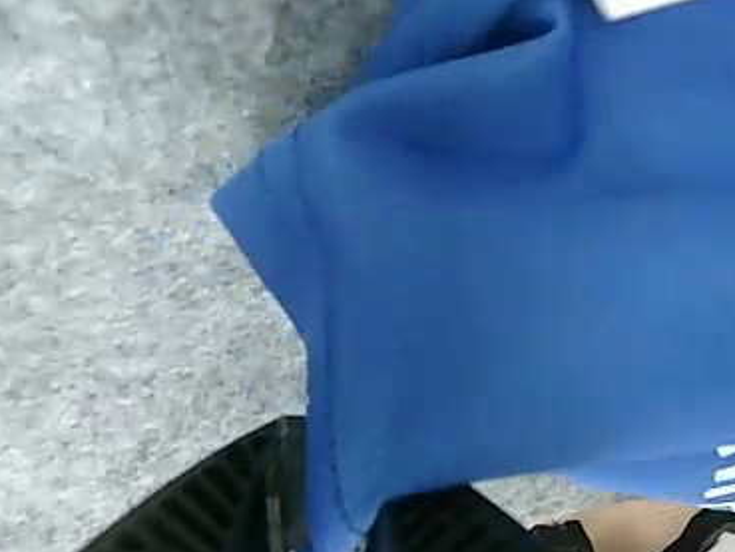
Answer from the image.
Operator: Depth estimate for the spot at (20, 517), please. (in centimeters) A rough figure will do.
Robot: Around 19 centimeters.
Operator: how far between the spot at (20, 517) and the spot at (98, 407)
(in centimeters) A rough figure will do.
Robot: That's roughly 4 centimeters.
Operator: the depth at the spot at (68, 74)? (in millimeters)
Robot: 121 millimeters from the camera.
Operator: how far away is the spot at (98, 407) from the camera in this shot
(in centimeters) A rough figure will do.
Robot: It's 17 centimeters away.
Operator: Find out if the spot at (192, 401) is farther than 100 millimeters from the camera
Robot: Yes.
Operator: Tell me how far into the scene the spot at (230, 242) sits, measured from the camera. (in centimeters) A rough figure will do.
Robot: Somewhere near 15 centimeters.
